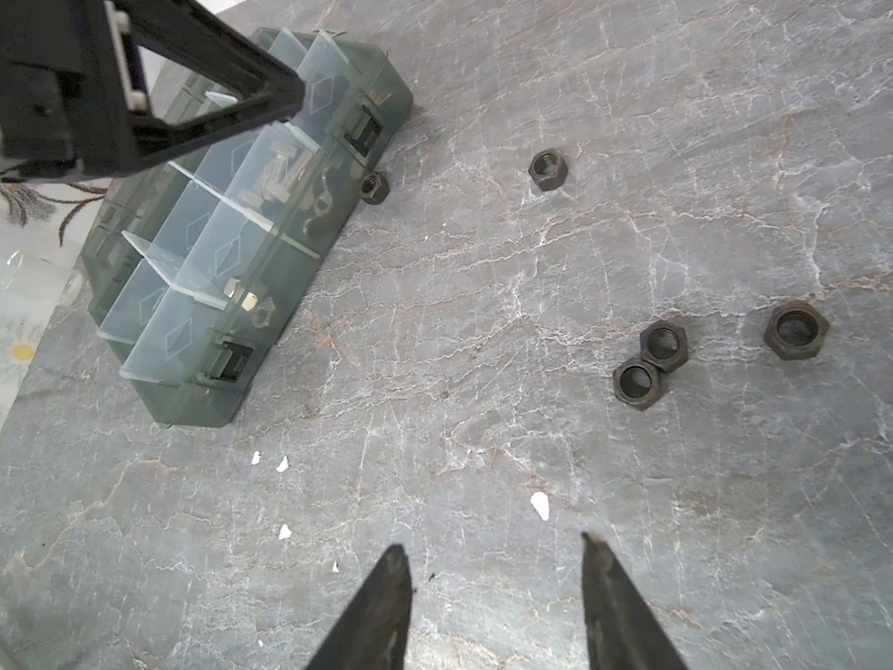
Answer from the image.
To line up with the black hex nut at (663, 341), the gripper must shift right.
To be level with the black hex nut at (663, 341), the gripper must still advance 122 mm.
